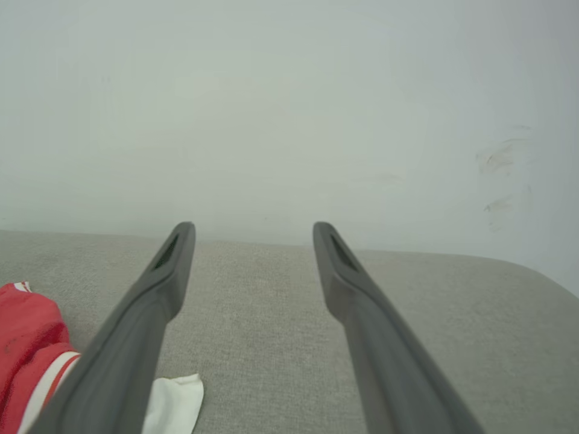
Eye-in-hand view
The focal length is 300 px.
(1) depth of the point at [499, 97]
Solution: approximately 52.9 centimeters
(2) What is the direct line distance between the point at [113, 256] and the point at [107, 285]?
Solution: approximately 7.6 centimeters
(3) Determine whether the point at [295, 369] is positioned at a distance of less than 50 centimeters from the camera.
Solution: yes
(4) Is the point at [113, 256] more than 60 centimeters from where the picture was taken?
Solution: no
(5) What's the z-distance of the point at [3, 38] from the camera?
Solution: approximately 49.1 centimeters
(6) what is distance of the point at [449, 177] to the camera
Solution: approximately 58.0 centimeters
